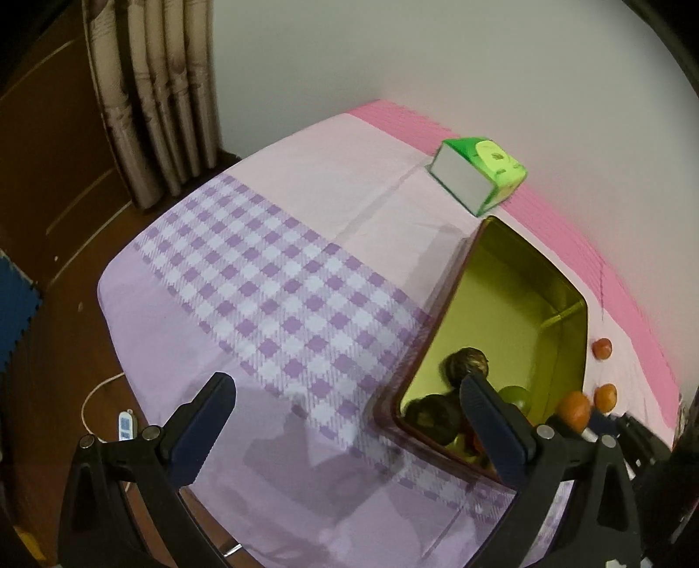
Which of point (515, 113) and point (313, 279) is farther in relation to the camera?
point (515, 113)

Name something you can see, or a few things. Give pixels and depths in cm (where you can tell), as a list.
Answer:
- blue mat [12, 306]
- white cable [109, 380]
- held mandarin [574, 410]
- tin [515, 315]: 25.8 cm
- green tissue box [478, 174]: 28.4 cm
- curtain [157, 87]

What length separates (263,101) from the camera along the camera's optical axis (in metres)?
0.63

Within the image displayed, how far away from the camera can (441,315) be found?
186mm

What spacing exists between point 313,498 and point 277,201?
0.28 m

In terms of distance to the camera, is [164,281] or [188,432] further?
[164,281]

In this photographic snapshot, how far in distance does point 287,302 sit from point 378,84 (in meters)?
0.52

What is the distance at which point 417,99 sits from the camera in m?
0.42

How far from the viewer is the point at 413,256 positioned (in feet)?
0.87

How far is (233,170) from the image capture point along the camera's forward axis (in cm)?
28.2

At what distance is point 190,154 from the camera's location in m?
0.79

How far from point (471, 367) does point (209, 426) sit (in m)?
0.19

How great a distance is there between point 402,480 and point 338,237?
0.735ft

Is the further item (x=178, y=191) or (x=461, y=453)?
(x=178, y=191)

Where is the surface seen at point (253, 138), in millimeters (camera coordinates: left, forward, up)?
(325, 778, 548)

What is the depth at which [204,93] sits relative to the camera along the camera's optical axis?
0.64m

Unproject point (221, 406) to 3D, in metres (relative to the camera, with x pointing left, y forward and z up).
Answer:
(0.049, 0.091, -0.043)

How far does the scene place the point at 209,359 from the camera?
18.7 centimetres
